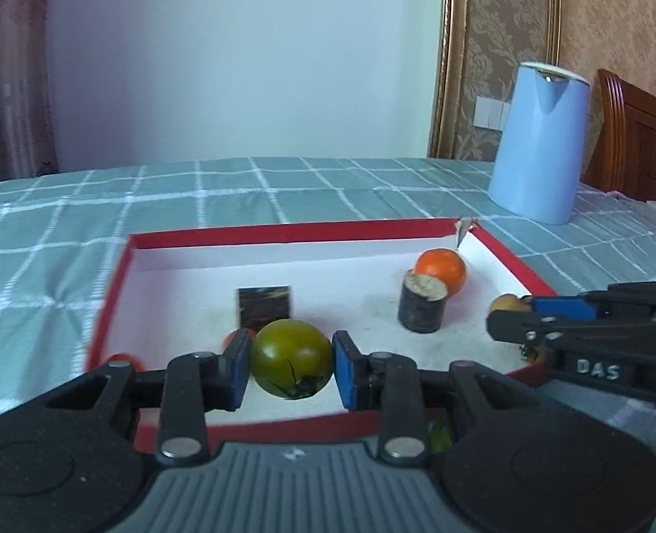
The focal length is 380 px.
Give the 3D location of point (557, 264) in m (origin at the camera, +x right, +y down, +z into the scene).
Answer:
(0.262, 0.001, 0.378)

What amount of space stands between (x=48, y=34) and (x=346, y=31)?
3.135 feet

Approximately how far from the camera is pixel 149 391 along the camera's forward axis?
88 mm

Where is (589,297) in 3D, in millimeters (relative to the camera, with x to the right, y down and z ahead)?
(158, 21, 190)

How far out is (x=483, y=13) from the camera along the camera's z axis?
2.696 ft

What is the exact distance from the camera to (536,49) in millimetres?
874

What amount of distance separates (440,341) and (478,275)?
111 mm

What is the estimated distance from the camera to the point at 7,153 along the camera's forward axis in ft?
2.585

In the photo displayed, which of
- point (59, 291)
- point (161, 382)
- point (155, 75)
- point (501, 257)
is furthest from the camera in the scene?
point (155, 75)

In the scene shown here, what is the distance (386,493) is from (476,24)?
3.696ft

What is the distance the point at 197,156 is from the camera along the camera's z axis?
108.8cm

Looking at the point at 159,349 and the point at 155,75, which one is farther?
the point at 155,75

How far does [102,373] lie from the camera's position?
83 millimetres

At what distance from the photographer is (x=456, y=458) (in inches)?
2.27

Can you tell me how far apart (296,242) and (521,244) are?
27.8 centimetres

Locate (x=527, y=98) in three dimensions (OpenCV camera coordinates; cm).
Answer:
(29.5, -23.6, 46.0)

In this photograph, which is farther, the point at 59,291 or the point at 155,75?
the point at 155,75

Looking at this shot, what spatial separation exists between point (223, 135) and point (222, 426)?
1060 mm

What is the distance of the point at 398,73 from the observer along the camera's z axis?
1.003m

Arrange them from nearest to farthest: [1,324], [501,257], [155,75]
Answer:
[1,324], [501,257], [155,75]

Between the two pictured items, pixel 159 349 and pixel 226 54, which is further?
pixel 226 54

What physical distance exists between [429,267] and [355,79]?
2.947 ft

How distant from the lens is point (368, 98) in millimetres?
1041
